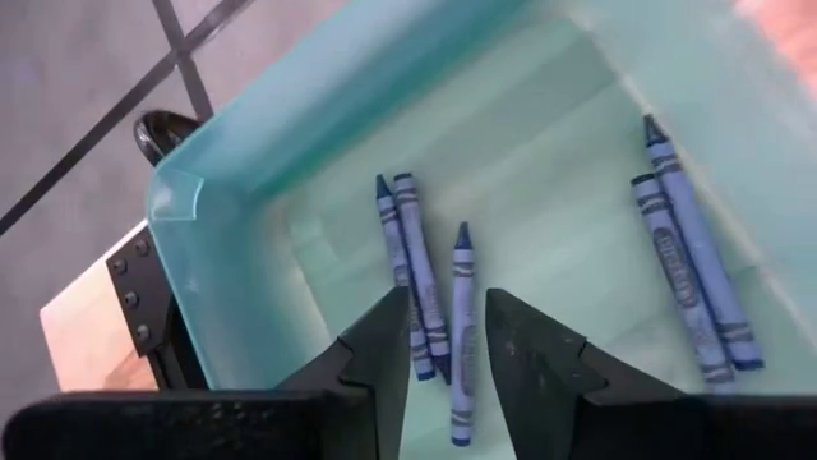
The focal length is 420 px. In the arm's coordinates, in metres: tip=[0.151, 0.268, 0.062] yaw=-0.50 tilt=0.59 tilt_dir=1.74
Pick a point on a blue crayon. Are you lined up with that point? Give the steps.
Blue crayon: at (735, 334)
Spot straight below the gripper: (500, 295)
Error right in the image ≈ 0.081 m
Error up in the image ≈ -0.012 m
Image right, in the arm's axes = (cos(yaw), sin(yaw)) = (cos(-0.50), sin(-0.50)) = (0.878, -0.479)
Image up, in the arm's axes = (-sin(yaw), cos(yaw)) = (0.479, 0.878)
Move = error right × image right + error up × image up = 0.081 × (0.878, -0.479) + (-0.012) × (0.479, 0.878) = (0.065, -0.049) m
Target = tip + move = (0.151, 0.268) + (0.065, -0.049) = (0.216, 0.219) m
Distance to move = √(0.065² + (-0.049)²) = 0.081 m
Lined up (within 0.02 m)? 0.081 ≥ 0.02, so no
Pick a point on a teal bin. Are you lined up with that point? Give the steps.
Teal bin: at (487, 95)
Spot straight below the gripper: (500, 295)
Error right in the image ≈ -0.003 m
Error up in the image ≈ 0.085 m
Image right, in the arm's axes = (cos(yaw), sin(yaw)) = (cos(-0.50), sin(-0.50)) = (0.878, -0.479)
Image up, in the arm's axes = (-sin(yaw), cos(yaw)) = (0.479, 0.878)
Move = error right × image right + error up × image up = -0.003 × (0.878, -0.479) + 0.085 × (0.479, 0.878) = (0.038, 0.076) m
Target = tip + move = (0.151, 0.268) + (0.038, 0.076) = (0.189, 0.344) m
Distance to move = √(0.038² + 0.076²) = 0.085 m
Lined up (within 0.02 m)? 0.085 ≥ 0.02, so no
